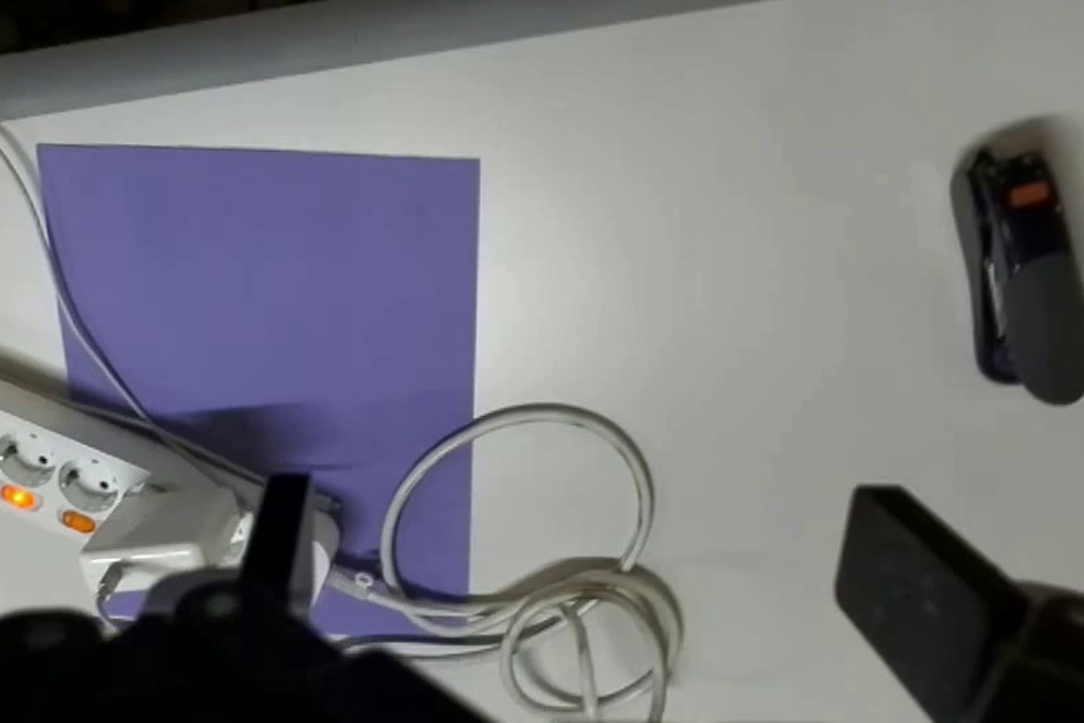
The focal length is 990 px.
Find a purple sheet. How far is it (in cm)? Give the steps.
Position in the image: (269, 267)
Edges: (105, 351), (474, 362)
Apparent span = sqrt((474 - 105)^2 + (362 - 351)^2) = 369 px
Actual span ≈ 23.0 cm
Depth = focal length * actual span / apparent span = 990 * 23.0 / 369 = 61.7 cm
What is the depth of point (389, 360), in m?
0.596
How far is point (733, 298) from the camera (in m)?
0.554
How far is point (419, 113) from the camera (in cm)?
53.8
